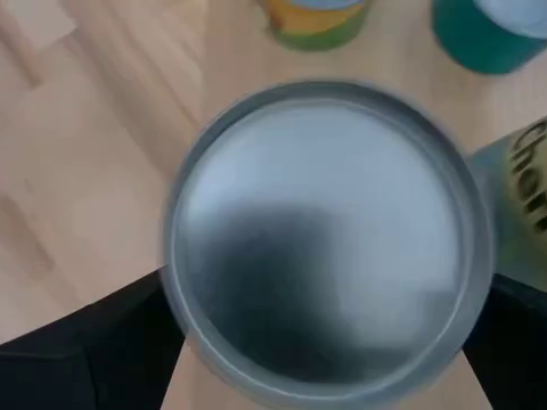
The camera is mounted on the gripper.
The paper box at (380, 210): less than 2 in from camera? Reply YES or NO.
The camera can't see the paper box from here.
